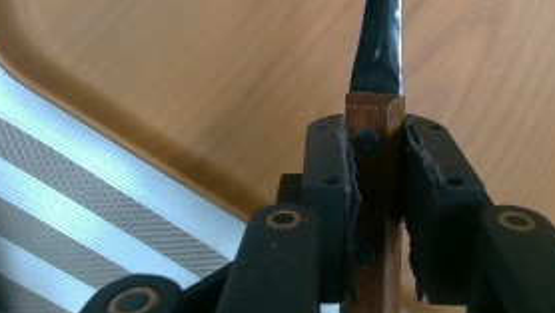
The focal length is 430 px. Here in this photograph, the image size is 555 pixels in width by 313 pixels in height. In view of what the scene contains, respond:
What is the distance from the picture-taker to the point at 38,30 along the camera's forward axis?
148 millimetres

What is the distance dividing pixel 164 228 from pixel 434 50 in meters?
0.12

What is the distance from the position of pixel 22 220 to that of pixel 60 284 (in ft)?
0.08

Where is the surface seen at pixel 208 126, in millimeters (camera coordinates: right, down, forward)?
(-23, -11, 155)

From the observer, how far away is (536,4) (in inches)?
5.86

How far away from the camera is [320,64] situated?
152 mm

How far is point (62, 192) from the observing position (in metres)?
0.16

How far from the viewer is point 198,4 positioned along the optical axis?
14.7 cm

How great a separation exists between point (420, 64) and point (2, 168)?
14.7cm

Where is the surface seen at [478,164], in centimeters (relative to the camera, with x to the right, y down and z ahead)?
(7.8, 0.3, 16.0)

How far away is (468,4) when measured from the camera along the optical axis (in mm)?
149

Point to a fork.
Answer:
(372, 186)

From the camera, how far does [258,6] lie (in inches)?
5.81

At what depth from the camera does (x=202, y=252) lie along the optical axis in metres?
0.16

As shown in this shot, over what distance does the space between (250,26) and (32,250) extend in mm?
106
